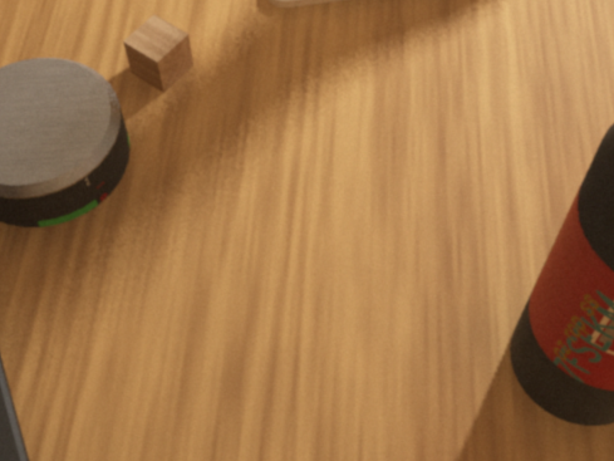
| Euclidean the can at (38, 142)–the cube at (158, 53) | 8.2 centimeters |
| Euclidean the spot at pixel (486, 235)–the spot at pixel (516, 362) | 6.8 centimeters |
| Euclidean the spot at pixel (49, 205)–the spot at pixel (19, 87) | 6.5 centimeters |
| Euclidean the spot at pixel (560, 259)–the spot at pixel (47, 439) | 22.0 centimeters |
